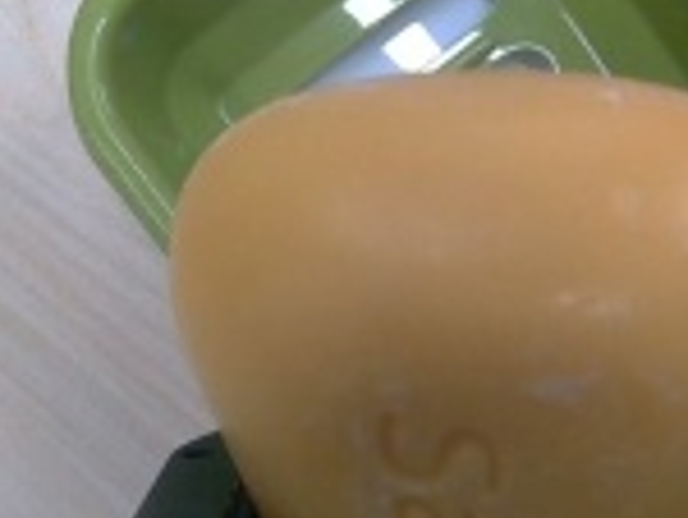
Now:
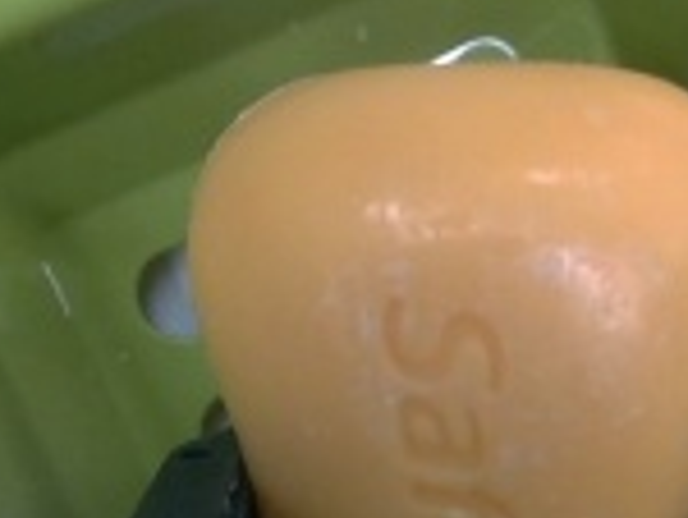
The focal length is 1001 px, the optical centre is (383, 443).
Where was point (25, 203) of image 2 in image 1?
[203, 76]
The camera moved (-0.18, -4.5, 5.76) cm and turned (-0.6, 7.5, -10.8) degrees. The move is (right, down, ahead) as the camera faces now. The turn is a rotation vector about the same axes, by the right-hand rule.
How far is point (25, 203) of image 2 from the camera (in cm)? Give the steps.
Match in image 1: (203, 76)
Lens distortion: small
With the camera's turn undone = (203, 76) rotated by (0.6, -7.5, 10.8) degrees = (140, 13)
Shift in y = 13 − 203 = -190 px
Pixels from centre = 13 − 443 = -430 px
Depth = (focal length × move down − pixels from centre × move ahead) / shift = (1001 × (-4.5) − (-430) × 5.76) / (-190) = (-4504.5 − (-2476.8)) / (-190) = -2027.7 / (-190) = 10.7 cm
